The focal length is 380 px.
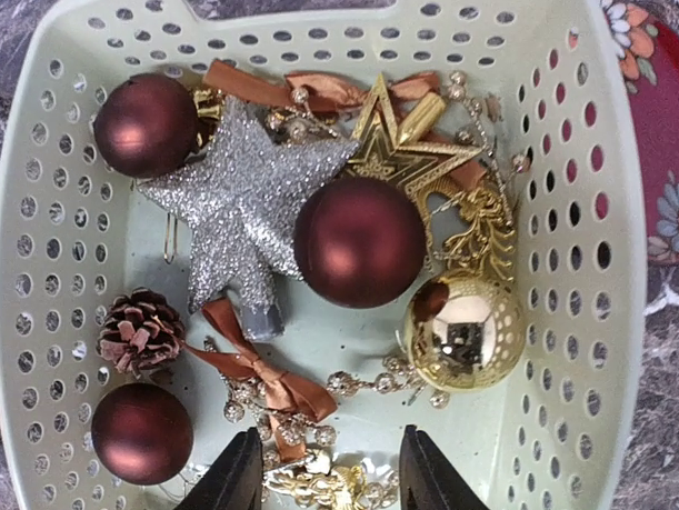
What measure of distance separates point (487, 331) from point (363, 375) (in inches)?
2.46

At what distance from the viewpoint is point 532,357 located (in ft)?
0.448

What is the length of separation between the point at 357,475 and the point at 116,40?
22.3 cm

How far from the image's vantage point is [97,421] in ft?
0.429

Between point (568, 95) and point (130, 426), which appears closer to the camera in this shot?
point (568, 95)

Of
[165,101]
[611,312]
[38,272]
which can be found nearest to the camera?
[611,312]

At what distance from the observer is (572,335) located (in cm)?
10.9

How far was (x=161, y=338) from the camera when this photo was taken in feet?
0.489

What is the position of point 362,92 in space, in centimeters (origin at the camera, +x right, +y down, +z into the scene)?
(1.1, -7.4, 16.4)

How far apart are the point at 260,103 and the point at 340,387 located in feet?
0.423

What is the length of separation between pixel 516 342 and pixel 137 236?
0.180 metres

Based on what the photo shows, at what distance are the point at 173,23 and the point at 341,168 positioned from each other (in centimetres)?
9.5

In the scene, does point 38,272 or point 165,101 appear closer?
point 38,272

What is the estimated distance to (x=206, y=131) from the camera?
0.171 m

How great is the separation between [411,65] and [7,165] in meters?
0.172

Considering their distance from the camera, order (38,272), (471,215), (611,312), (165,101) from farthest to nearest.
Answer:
(471,215), (165,101), (38,272), (611,312)

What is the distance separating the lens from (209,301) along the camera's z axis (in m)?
0.161

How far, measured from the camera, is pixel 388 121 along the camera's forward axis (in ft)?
0.523

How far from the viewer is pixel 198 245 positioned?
0.521 feet

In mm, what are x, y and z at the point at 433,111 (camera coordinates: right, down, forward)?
(41, -62, 154)

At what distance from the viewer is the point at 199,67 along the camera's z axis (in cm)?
15.5

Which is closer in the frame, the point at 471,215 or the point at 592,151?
the point at 592,151

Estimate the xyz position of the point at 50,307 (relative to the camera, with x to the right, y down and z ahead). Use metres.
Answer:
(-0.116, 0.021, 0.122)
